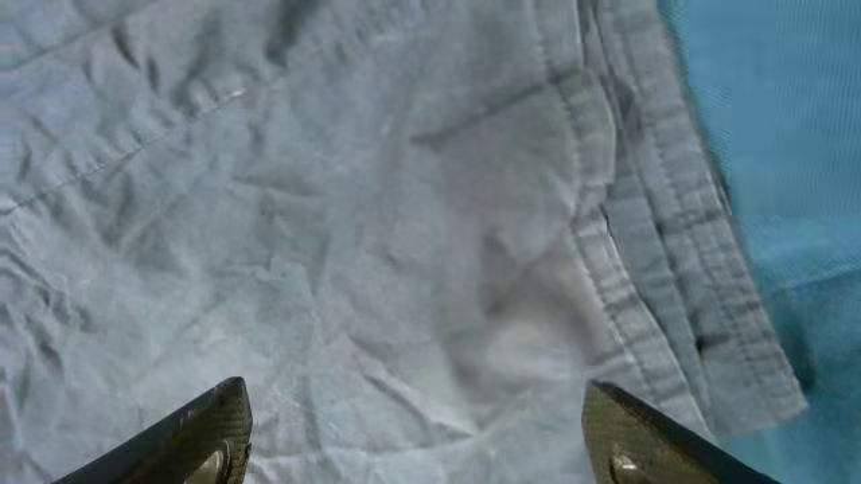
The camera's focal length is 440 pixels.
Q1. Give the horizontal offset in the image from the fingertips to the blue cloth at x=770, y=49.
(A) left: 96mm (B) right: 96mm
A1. (B) right: 96mm

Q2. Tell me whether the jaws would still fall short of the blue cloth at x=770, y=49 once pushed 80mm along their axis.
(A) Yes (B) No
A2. (B) No

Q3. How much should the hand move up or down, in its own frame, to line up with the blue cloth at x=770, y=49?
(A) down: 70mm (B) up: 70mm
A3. (B) up: 70mm

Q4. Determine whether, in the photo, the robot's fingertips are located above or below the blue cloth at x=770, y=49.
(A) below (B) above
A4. (A) below

